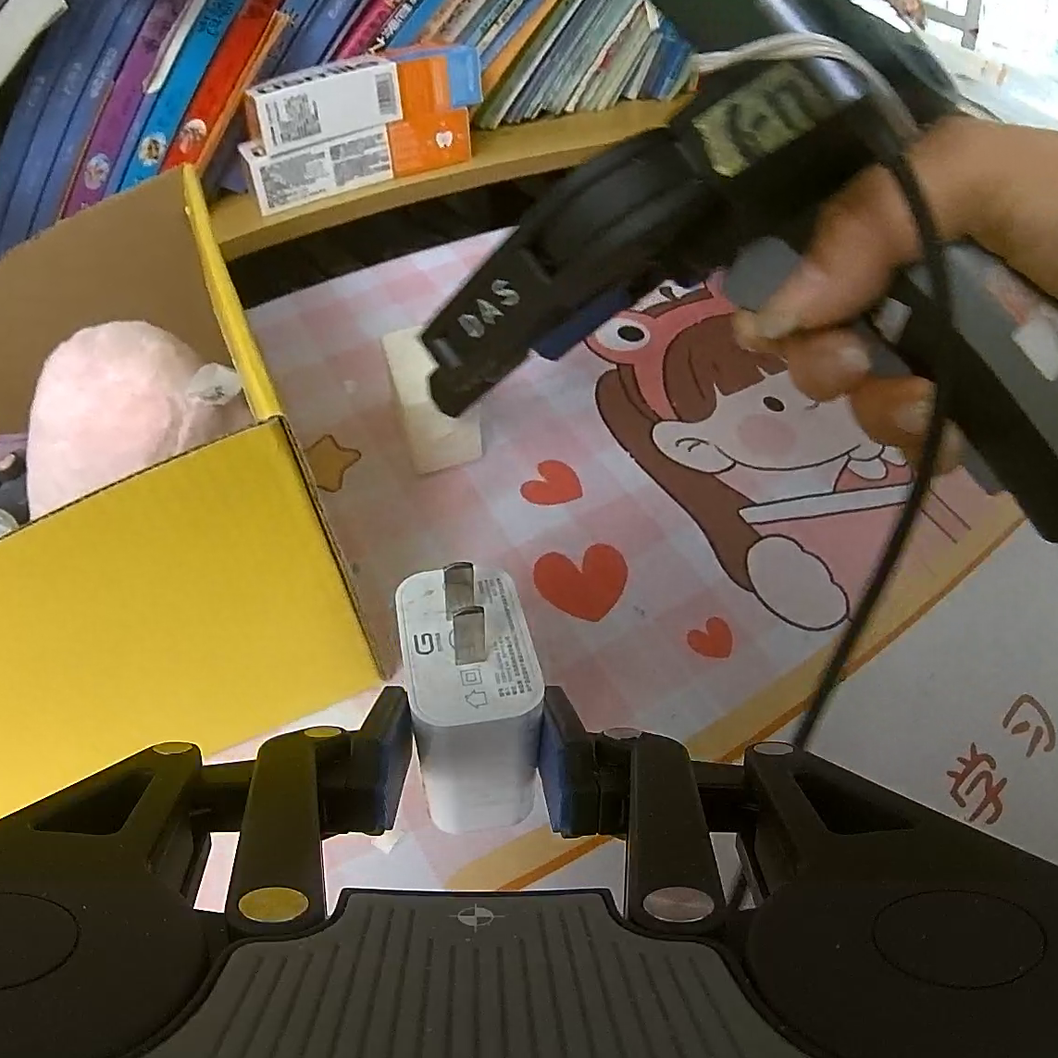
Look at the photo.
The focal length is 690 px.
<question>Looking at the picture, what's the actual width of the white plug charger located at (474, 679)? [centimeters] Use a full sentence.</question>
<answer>The white plug charger located at (474, 679) has a width of 2.5 cm.</answer>
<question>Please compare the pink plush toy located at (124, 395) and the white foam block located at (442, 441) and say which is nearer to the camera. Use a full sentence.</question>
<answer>Between the white foam block located at (442, 441) and the pink plush toy located at (124, 395), the nearer to the camera turns out to be the pink plush toy.</answer>
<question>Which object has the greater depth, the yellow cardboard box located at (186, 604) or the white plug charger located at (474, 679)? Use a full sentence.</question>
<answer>In this photo, of the yellow cardboard box located at (186, 604) and the white plug charger located at (474, 679), the more distant one is the yellow cardboard box.</answer>
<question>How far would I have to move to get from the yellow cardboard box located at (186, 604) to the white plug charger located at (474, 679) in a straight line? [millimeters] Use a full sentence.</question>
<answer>The distance separating the yellow cardboard box located at (186, 604) and the white plug charger located at (474, 679) is roughly 76 mm.</answer>
